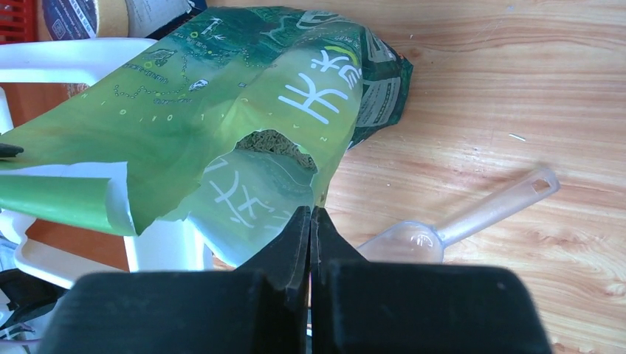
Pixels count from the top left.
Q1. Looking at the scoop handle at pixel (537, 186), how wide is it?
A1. 28 millimeters

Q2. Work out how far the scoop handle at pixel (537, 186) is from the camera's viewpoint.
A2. 298 millimeters

